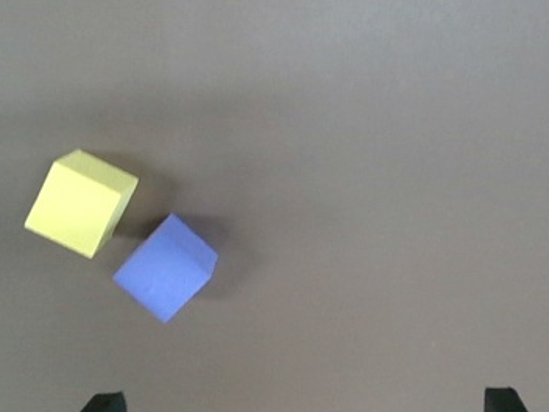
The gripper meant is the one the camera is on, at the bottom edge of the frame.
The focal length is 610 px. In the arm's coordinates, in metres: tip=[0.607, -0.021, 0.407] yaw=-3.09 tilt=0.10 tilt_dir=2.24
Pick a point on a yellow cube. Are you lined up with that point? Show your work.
Yellow cube: pixel (80, 203)
Spot straight below the gripper: (304, 157)
Gap right in the picture ≈ -0.185 m
Gap up in the picture ≈ -0.023 m
Picture right, in the arm's axes = (cos(yaw), sin(yaw)) = (cos(-3.09), sin(-3.09)) = (-0.999, -0.052)
Picture up, in the arm's axes = (-sin(yaw), cos(yaw)) = (0.052, -0.999)
Move = gap right × picture right + gap up × picture up = -0.185 × (-0.999, -0.052) + (-0.023) × (0.052, -0.999) = (0.184, 0.033) m
Target = tip + move = (0.607, -0.021) + (0.184, 0.033) = (0.791, 0.012) m
Length of the move = √(0.184² + 0.033²) = 0.187 m
Lined up (within 0.02 m)? 0.187 ≥ 0.02, so no
